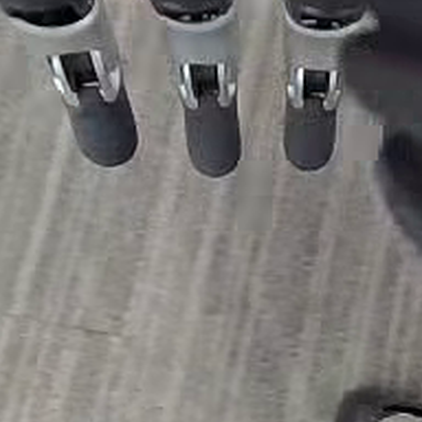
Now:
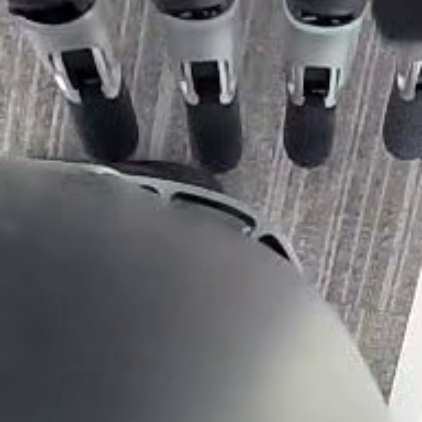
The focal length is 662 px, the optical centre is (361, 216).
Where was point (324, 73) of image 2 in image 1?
on the gripper
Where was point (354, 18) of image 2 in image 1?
on the gripper
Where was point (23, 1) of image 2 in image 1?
on the gripper
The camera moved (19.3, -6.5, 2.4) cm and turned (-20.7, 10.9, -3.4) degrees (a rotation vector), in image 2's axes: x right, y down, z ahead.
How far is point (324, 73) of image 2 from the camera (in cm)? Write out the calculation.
In image 1: it moves with the camera, so can't triangulate
Depth ~ 17.9 cm
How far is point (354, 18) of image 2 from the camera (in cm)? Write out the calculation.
In image 1: it moves with the camera, so can't triangulate
Depth ~ 15.2 cm
